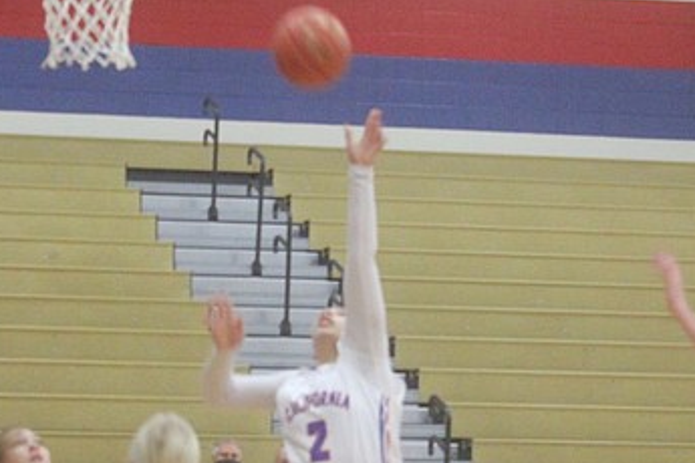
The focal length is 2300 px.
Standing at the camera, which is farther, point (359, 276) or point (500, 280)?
point (500, 280)

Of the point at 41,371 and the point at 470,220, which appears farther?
the point at 470,220

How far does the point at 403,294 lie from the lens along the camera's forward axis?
16.3 meters

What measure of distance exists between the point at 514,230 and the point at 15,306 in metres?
4.19

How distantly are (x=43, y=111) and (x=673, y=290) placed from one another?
12.1m

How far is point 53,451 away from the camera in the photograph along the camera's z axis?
13.6 metres

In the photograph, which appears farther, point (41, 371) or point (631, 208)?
point (631, 208)

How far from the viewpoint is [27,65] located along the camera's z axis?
59.2ft

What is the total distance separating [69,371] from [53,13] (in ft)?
7.94

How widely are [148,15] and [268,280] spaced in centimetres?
291

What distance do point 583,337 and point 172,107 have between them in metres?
3.98

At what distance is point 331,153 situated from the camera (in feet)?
60.3

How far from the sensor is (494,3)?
62.5 feet

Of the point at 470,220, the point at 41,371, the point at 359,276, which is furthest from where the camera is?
the point at 470,220

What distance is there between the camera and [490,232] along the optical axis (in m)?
17.6

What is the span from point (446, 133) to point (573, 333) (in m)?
2.94

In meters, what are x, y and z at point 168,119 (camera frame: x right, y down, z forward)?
(-1.42, -0.89, 18.24)

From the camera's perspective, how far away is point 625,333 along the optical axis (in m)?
16.5

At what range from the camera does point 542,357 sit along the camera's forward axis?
16027mm

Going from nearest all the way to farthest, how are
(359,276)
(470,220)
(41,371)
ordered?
(359,276) → (41,371) → (470,220)

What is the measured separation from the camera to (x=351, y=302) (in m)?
7.60

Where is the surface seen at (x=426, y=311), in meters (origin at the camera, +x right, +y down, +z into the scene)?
(0.55, 0.56, 16.24)

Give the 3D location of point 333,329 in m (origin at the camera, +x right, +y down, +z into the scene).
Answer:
(-0.05, 0.34, 7.90)
